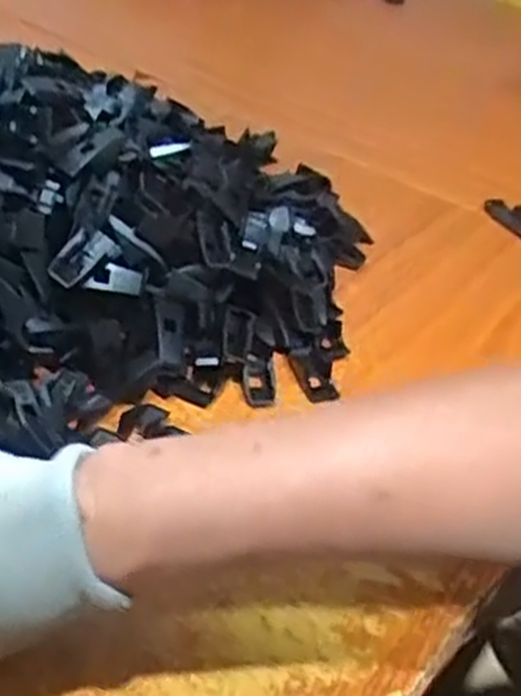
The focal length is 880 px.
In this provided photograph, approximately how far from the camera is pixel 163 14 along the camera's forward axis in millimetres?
1016

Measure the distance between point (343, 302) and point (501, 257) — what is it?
0.151 metres

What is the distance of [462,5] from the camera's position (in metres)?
1.105

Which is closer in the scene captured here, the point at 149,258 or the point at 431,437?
the point at 431,437

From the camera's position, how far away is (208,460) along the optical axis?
1.026 feet

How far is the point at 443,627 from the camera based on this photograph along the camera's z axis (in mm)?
393

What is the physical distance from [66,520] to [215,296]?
0.231m

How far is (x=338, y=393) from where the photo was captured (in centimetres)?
51.1

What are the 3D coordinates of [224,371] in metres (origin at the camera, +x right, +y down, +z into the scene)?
(-0.021, 0.014, 0.497)

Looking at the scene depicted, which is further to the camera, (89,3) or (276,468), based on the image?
(89,3)

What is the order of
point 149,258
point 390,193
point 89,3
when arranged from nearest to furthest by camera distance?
point 149,258, point 390,193, point 89,3

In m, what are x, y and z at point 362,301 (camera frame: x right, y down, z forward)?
(0.067, -0.029, 0.596)

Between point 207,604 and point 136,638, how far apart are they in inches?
1.44

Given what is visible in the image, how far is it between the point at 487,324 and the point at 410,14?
56.3cm

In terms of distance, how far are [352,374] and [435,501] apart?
0.769 ft

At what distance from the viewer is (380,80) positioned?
3.422ft

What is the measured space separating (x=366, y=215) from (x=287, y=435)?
447mm

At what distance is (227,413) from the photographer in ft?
1.608

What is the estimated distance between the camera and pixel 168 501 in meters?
0.302

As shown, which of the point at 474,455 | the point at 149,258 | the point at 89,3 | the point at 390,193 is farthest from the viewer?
the point at 89,3

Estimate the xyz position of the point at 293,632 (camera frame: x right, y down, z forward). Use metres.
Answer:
(0.015, 0.127, 0.381)

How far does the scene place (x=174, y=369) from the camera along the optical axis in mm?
486

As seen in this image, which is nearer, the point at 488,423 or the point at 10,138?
the point at 488,423
